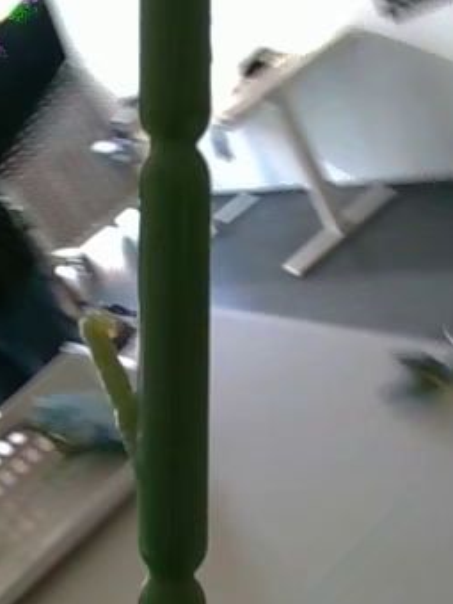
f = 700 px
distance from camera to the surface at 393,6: 2.06m
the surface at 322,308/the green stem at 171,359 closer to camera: the green stem at 171,359
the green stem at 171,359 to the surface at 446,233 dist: 2.72m
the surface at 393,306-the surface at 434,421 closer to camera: the surface at 434,421
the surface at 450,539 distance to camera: 0.56m
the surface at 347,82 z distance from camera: 3.03m
